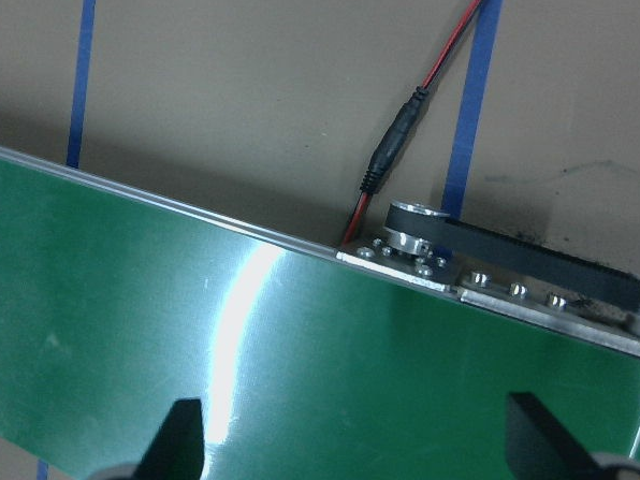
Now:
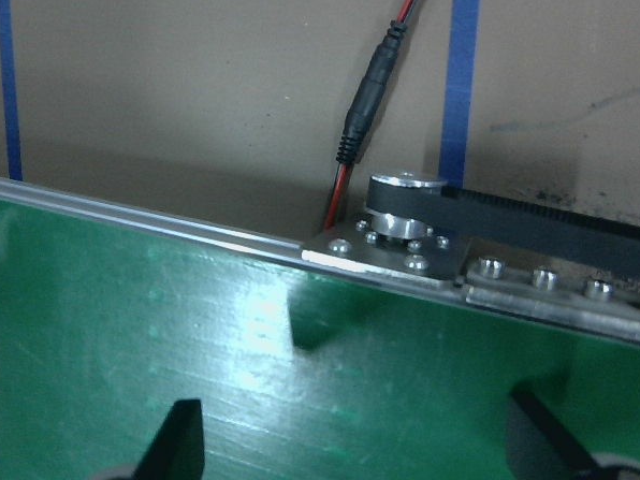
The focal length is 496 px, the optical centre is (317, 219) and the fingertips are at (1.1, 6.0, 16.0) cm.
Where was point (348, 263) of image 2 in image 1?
[372, 265]
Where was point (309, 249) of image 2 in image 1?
[343, 252]
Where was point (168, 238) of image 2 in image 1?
[224, 231]
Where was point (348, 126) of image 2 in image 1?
[373, 163]
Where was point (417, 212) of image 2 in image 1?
[426, 233]
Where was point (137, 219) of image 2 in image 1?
[197, 213]
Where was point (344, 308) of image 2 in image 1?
[365, 298]
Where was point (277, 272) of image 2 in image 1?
[315, 266]
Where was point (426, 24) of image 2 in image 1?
[443, 93]
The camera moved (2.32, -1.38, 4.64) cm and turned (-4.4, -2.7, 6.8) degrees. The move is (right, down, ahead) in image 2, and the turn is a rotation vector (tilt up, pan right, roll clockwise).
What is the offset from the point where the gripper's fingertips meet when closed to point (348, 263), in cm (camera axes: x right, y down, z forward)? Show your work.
In image 1: (372, 265)
Lens distortion: small
With the camera's turn undone = (372, 265) rotated by (4.4, 2.7, -6.8) degrees = (398, 219)
Shift in x = 398 − 348 = 50 px
Pixels from centre = 398 − 317 = 81 px
Depth = (focal length × move right − pixels from centre × move ahead) / shift = (496 × 2.32 − 81 × 4.64) / 50 = (1150.72 − 375.84) / 50 = 774.88 / 50 = 15.5 cm
Right of the camera = (x − centre x) × depth / focal length = (348 − 317) × 15.5 / 496 = 1.0 cm
Down from the camera = (y − centre y) × depth / focal length = (263 − 219) × 15.5 / 496 = 1.4 cm
From the fingertips = (right, down, depth) − fingertips = (1.0, 1.4, 15.5) − (1.1, 6.0, 16.0) = (-0.1, -4.6, -0.5) cm
Would the fingertips close on that exact spot? no
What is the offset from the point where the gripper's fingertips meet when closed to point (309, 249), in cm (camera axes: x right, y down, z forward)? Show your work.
In image 1: (343, 252)
Lens distortion: small
With the camera's turn undone = (343, 252) rotated by (4.4, 2.7, -6.8) degrees = (368, 209)
Shift in x = 368 − 309 = 59 px
Pixels from centre = 368 − 317 = 51 px
Depth = (focal length × move right − pixels from centre × move ahead) / shift = (496 × 2.32 − 51 × 4.64) / 59 = (1150.72 − 236.64) / 59 = 914.08 / 59 = 15.5 cm
Right of the camera = (x − centre x) × depth / focal length = (309 − 317) × 15.5 / 496 = -0.2 cm
Down from the camera = (y − centre y) × depth / focal length = (249 − 219) × 15.5 / 496 = 0.9 cm
From the fingertips = (right, down, depth) − fingertips = (-0.2, 0.9, 15.5) − (1.1, 6.0, 16.0) = (-1.3, -5.1, -0.5) cm
Would the fingertips close on that exact spot? no
